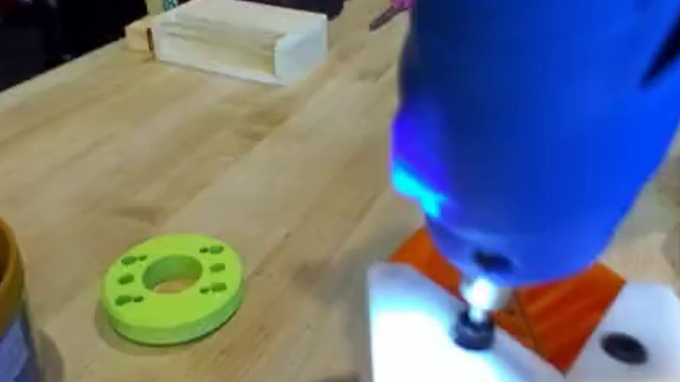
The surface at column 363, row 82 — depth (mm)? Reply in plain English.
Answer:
686mm or so.
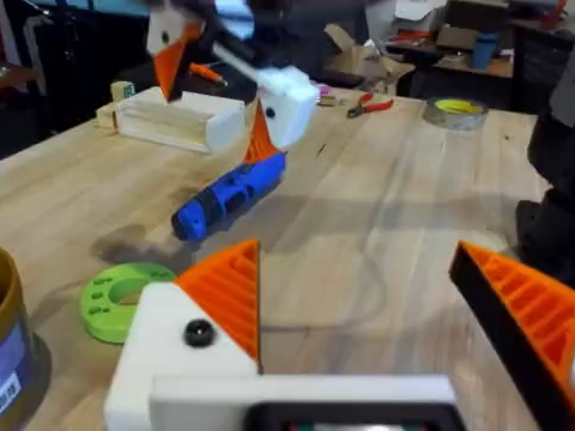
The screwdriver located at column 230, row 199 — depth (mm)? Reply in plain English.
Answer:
497mm or so.
